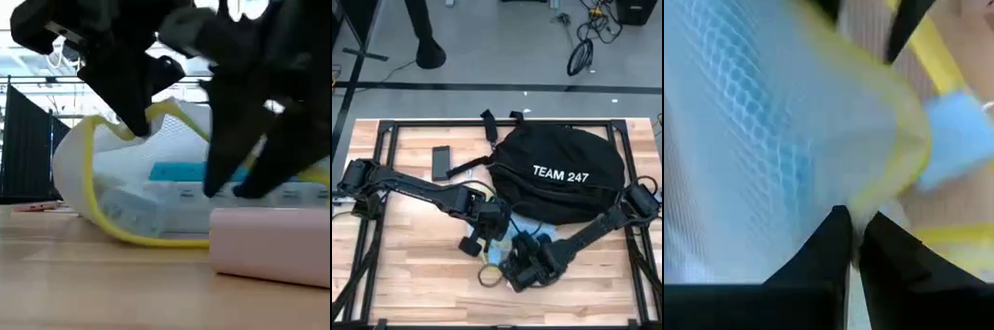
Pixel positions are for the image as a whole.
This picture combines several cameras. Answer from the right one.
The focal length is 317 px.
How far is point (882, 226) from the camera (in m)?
0.085
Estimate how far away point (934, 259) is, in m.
0.067
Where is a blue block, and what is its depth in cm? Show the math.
Location: (955, 141)
Edges: (933, 100), (966, 170)
Apparent size = sqrt((966 - 933)^2 + (170 - 100)^2) = 77 px
Real size ≈ 4.6 cm
Distance from the camera = focal length * real size / apparent size = 317 * 4.6 / 77 = 18.9 cm
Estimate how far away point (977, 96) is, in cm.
18.6
